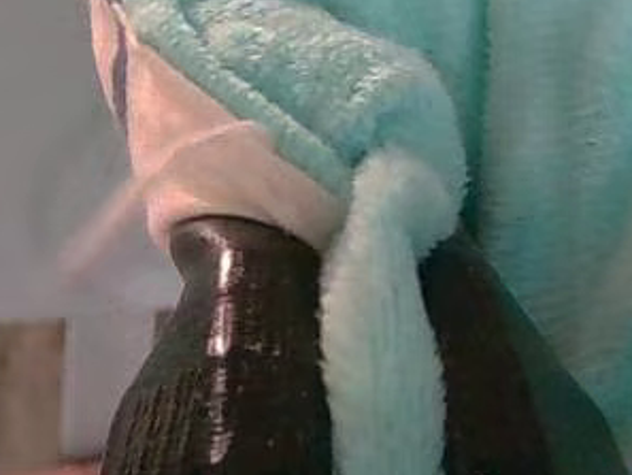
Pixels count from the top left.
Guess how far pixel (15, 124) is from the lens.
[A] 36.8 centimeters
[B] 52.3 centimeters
A
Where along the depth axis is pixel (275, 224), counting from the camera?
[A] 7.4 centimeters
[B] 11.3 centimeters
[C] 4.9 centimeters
A
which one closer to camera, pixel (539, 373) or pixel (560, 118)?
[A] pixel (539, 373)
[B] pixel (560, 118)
A
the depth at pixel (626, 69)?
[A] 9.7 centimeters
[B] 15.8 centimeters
A
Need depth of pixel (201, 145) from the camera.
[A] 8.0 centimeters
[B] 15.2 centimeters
A
